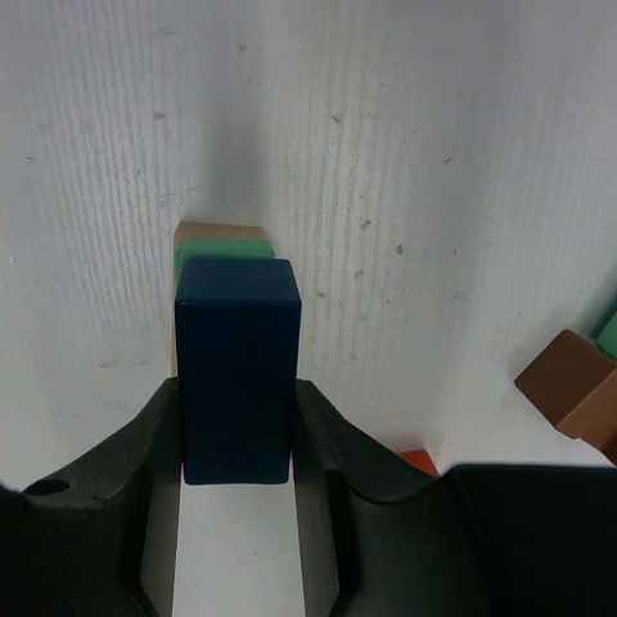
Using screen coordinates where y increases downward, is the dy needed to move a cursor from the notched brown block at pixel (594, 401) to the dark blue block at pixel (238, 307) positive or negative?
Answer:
negative
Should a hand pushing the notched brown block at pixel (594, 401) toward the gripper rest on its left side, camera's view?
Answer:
no
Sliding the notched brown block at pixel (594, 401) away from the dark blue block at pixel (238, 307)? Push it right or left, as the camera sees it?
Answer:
right
